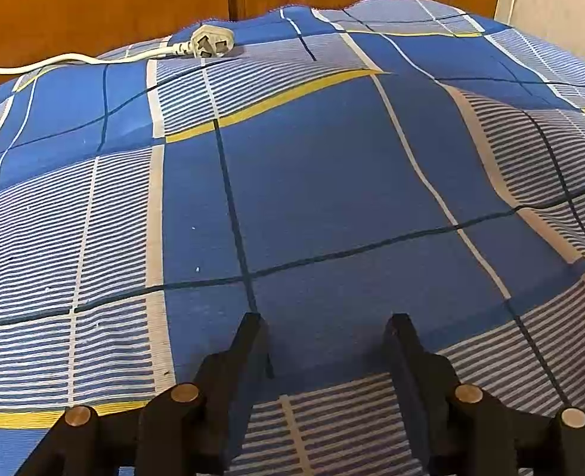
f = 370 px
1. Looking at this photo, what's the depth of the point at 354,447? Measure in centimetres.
around 9.7 centimetres
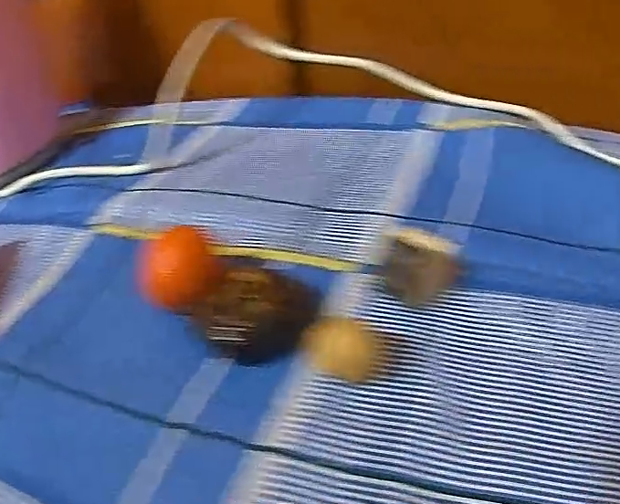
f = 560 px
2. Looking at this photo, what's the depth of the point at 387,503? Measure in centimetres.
around 16.2 centimetres
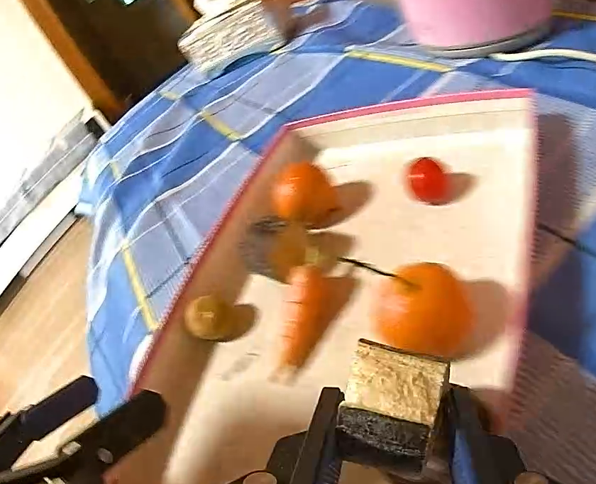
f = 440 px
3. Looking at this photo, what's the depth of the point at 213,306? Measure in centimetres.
around 24.0 centimetres
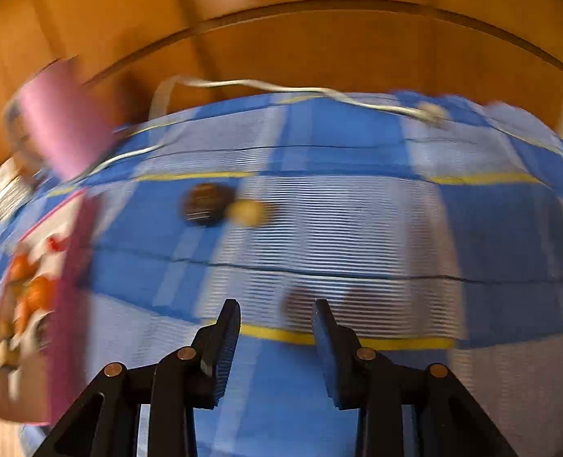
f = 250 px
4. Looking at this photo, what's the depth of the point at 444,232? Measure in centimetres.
around 17.2 centimetres
